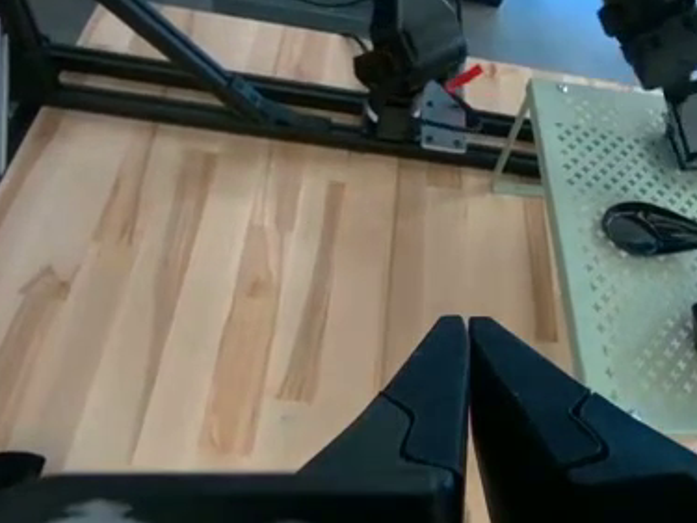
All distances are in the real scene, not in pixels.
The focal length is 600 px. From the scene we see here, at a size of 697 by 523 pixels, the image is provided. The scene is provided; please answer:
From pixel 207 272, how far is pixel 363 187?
181 millimetres

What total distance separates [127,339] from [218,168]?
196mm

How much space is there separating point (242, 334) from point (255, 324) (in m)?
0.014

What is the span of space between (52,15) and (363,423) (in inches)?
29.57

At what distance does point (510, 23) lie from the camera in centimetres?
219.6

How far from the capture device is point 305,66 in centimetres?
71.5

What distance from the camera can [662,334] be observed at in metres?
0.398

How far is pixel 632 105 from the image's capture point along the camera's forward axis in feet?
1.704

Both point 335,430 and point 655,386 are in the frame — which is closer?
point 655,386

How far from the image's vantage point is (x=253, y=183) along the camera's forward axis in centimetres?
62.5

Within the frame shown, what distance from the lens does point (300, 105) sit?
0.673 meters

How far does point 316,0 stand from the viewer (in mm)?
1860

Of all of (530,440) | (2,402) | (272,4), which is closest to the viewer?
(530,440)

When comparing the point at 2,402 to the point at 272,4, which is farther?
the point at 272,4

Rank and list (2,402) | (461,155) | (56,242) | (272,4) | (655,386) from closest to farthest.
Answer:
(655,386) < (2,402) < (56,242) < (461,155) < (272,4)

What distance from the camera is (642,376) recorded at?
38.0cm

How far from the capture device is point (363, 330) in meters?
0.550

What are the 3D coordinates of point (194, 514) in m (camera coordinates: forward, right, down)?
(0.037, -0.009, 0.015)

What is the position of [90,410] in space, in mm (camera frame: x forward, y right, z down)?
(496, -197, 115)

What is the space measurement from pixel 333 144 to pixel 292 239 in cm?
12.5

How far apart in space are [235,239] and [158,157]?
0.410ft

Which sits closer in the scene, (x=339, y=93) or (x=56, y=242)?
(x=56, y=242)

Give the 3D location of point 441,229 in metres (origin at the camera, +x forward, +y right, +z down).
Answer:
(0.614, 0.096, -0.033)
